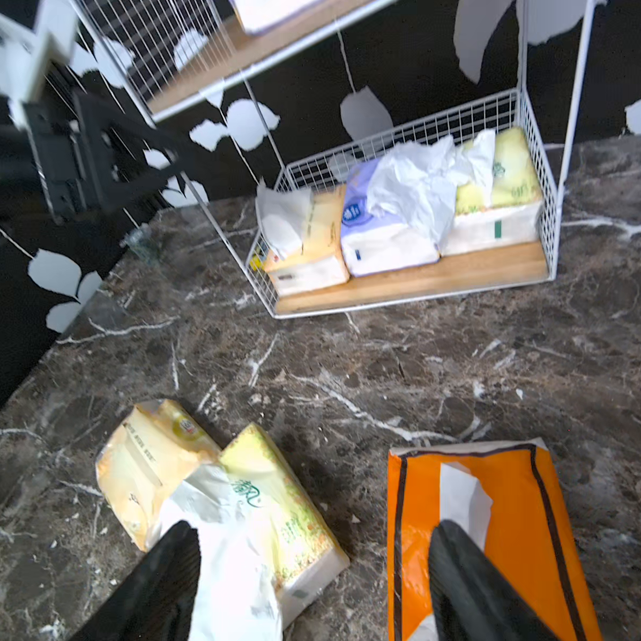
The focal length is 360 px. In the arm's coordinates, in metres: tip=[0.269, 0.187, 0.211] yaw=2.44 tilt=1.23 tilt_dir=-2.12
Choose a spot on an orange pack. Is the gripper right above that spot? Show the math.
Orange pack: at (530, 541)
Where the gripper would land: (407, 607)
Error right in the image ≈ 0.065 m
Error up in the image ≈ 0.022 m
Image right, in the arm's axes = (cos(yaw), sin(yaw)) = (cos(2.44), sin(2.44)) = (-0.764, 0.645)
Image up, in the arm's axes = (-sin(yaw), cos(yaw)) = (-0.645, -0.764)
Move = error right · image right + error up · image up = 0.065 · (-0.764, 0.645) + 0.022 · (-0.645, -0.764) = (-0.064, 0.025) m
Target = tip + move = (0.269, 0.187) + (-0.064, 0.025) = (0.205, 0.212) m
Distance to move = √((-0.064)² + 0.025²) = 0.069 m
Lined up (within 0.02 m)? 0.069 ≥ 0.02, so no
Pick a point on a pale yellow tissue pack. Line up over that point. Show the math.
Pale yellow tissue pack: at (158, 445)
Where the gripper would land: (407, 607)
Error right in the image ≈ -0.212 m
Error up in the image ≈ 0.123 m
Image right, in the arm's axes = (cos(yaw), sin(yaw)) = (cos(2.44), sin(2.44)) = (-0.764, 0.645)
Image up, in the arm's axes = (-sin(yaw), cos(yaw)) = (-0.645, -0.764)
Move = error right · image right + error up · image up = -0.212 · (-0.764, 0.645) + 0.123 · (-0.645, -0.764) = (0.083, -0.231) m
Target = tip + move = (0.269, 0.187) + (0.083, -0.231) = (0.352, -0.044) m
Distance to move = √(0.083² + (-0.231)²) = 0.245 m
Lined up to begin with (within 0.02 m)? 0.245 ≥ 0.02, so no
